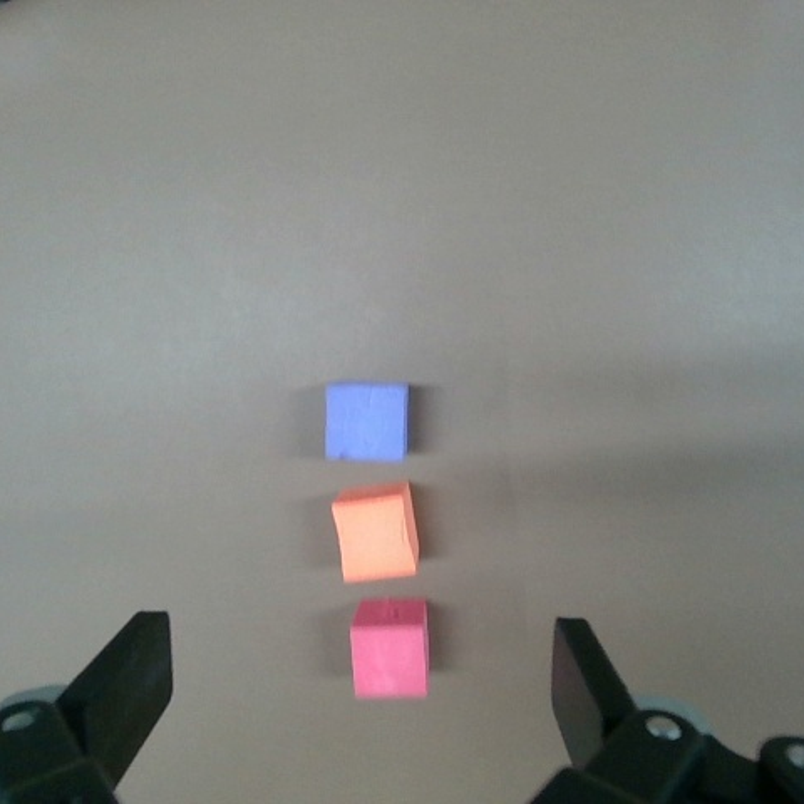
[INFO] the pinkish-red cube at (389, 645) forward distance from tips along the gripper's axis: 35 centimeters
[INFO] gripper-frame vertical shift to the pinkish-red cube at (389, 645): down by 16 centimeters
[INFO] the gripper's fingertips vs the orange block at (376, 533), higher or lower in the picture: lower
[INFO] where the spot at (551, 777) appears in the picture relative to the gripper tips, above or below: below
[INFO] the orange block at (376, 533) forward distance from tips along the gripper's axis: 35 centimeters
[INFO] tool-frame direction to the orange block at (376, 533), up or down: down
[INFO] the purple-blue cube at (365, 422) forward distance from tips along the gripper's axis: 35 centimeters
